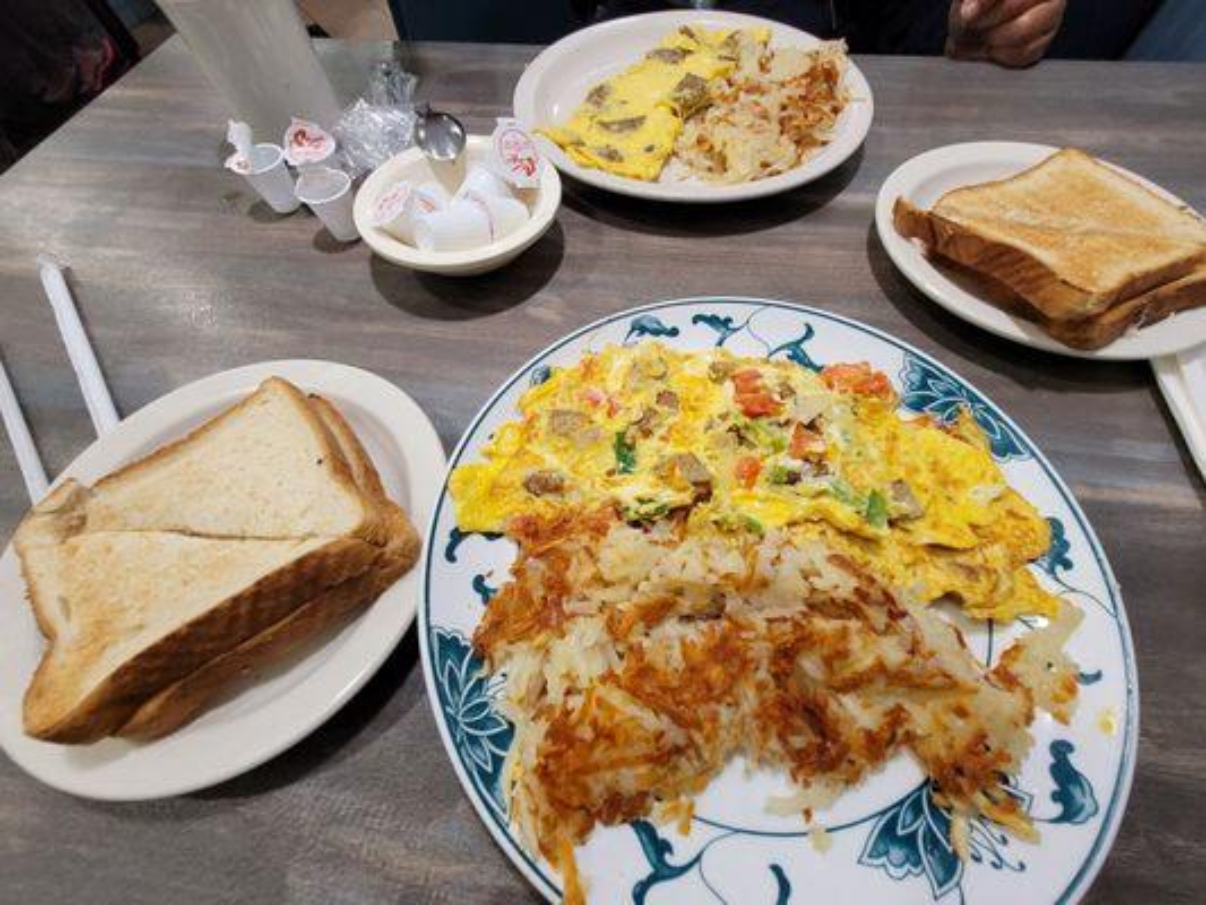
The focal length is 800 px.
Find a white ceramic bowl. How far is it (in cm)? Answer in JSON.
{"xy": [451, 184], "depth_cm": 40.9}
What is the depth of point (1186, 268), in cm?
34.0
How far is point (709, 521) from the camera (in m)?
0.288
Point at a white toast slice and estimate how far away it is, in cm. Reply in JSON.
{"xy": [243, 478], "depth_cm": 31.4}
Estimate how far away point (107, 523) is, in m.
0.304
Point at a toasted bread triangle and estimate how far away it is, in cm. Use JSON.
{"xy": [200, 562], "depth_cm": 28.6}
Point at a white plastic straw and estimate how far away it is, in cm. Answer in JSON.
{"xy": [78, 347], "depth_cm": 37.7}
